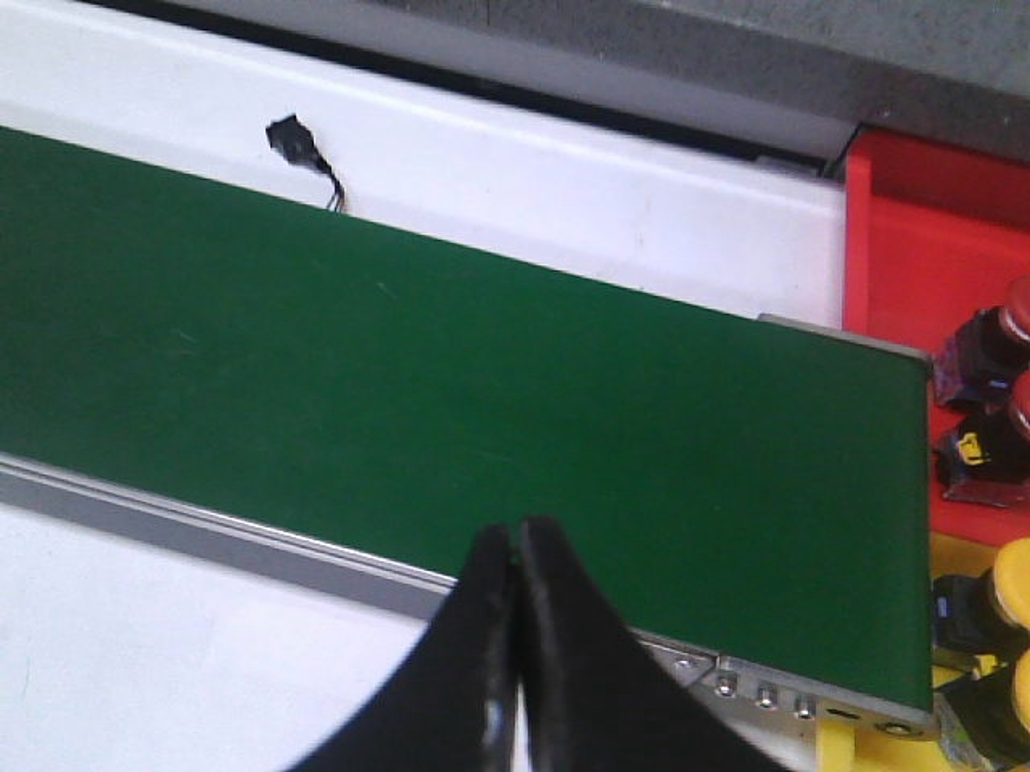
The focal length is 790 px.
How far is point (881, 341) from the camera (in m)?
0.347
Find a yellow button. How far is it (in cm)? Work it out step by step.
Location: (1014, 555)
Edge pixels: (1011, 542), (1011, 620)
Apparent size = 620 - 542 = 78 px
Real size ≈ 2.8 cm
Depth = focal length · real size / apparent size = 790 · 2.8 / 78 = 28.4 cm
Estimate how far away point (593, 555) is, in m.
0.291
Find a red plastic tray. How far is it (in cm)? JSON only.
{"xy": [939, 216], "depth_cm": 48.1}
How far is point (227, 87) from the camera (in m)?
0.495
